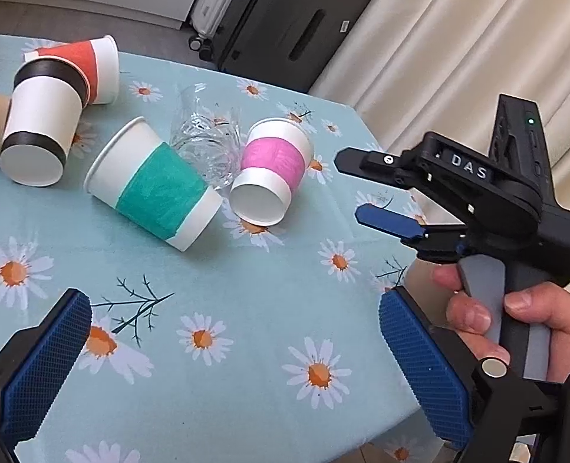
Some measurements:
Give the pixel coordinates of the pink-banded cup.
(x=273, y=171)
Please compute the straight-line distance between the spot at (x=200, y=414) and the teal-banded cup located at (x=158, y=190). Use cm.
16.0 centimeters.
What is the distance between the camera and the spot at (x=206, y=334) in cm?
26.2 centimeters.
